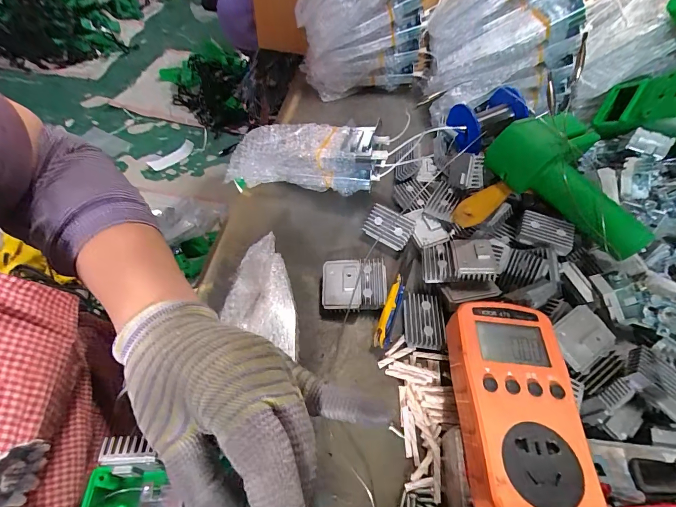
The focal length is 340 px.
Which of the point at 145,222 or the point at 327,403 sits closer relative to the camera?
the point at 327,403

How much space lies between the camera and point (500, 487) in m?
0.176

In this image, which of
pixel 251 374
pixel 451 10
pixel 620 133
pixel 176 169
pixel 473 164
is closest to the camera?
pixel 251 374

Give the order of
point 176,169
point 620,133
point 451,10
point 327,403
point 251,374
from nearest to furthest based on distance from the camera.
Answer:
1. point 251,374
2. point 327,403
3. point 620,133
4. point 451,10
5. point 176,169

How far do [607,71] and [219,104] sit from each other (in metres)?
1.591

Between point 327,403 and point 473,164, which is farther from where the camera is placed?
point 473,164

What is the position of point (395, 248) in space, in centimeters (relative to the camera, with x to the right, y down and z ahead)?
(5.8, -0.5, 34.5)

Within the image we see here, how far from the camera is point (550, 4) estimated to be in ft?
1.330

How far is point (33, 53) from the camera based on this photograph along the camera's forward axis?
1.565m

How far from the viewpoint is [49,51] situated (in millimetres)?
1565

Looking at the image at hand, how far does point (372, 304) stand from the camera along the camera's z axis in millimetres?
300

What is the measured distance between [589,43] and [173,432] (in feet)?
1.866

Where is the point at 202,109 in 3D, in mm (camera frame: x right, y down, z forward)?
(-621, -661, 1572)

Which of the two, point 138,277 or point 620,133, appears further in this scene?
point 620,133

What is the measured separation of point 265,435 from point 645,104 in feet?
1.504

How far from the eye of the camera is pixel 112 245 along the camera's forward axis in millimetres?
247

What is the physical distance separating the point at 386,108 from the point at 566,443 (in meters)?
0.461

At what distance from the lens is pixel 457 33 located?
458 millimetres

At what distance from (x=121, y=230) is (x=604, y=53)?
0.547 meters

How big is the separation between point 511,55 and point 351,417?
44.3 cm

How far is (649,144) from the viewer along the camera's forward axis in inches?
13.99

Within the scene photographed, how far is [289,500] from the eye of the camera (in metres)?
0.134

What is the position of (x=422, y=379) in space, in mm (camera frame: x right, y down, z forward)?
(66, 98, 267)
